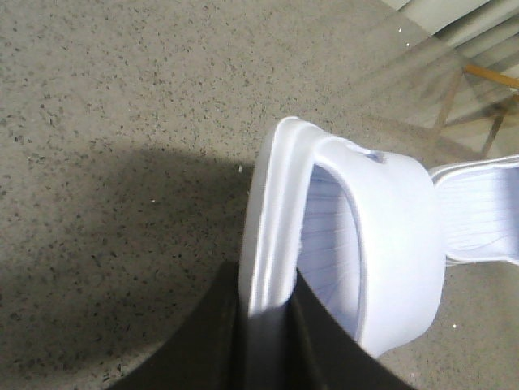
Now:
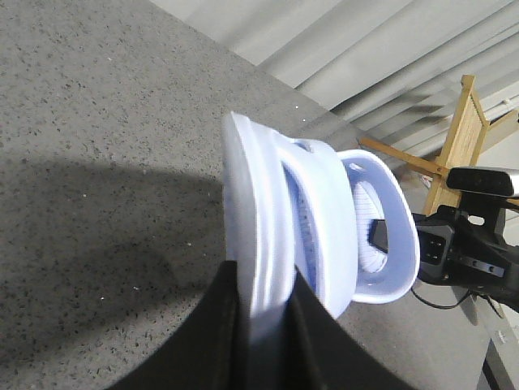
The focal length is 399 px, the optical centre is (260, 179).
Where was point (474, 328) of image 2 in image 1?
out of view
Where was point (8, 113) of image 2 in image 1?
[166, 29]
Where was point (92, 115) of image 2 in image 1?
[226, 34]
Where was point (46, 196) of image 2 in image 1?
[201, 103]
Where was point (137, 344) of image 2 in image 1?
hidden
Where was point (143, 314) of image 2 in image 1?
hidden
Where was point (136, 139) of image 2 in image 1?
[262, 57]
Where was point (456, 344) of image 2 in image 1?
out of view
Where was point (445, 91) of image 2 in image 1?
out of view
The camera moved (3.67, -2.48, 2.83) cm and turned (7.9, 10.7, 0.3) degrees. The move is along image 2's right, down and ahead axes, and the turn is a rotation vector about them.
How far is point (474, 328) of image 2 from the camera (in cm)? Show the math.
Match in image 1: out of view, so can't triangulate
Estimated depth ≈ 110.9 cm
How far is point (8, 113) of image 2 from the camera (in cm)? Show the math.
Match in image 1: (166, 29)
Lens distortion: small
Corrected for the turn = (166, 29) rotated by (-7.9, -10.7, -0.3) degrees = (88, 83)
Shift in x = 88 - 8 = 80 px
Pixels from centre = 88 - 260 = -172 px
Depth = (focal length * move right - pixels from centre * move ahead) / shift = (399 * 3.67 - (-172) * 2.83) / 80 = (1464.33 - (-486.76)) / 80 = 1951.09 / 80 = 24.4 cm
